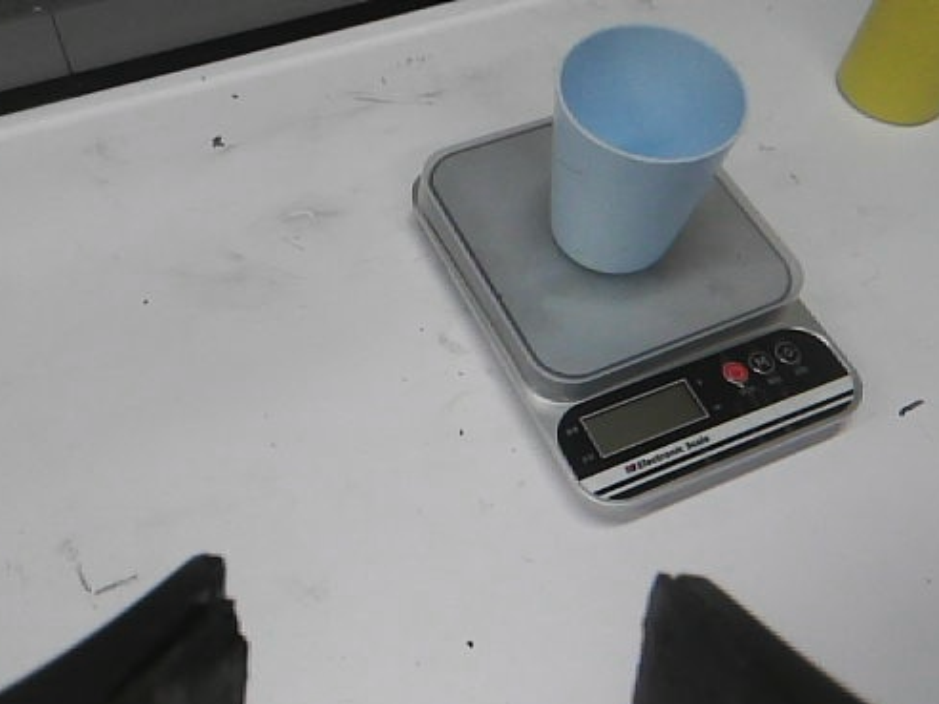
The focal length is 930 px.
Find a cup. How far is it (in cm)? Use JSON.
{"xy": [647, 113], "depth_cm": 40.2}
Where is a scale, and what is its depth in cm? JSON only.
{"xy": [674, 376], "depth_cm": 41.7}
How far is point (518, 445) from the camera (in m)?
0.419
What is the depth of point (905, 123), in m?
0.542
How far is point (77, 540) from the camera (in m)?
0.382
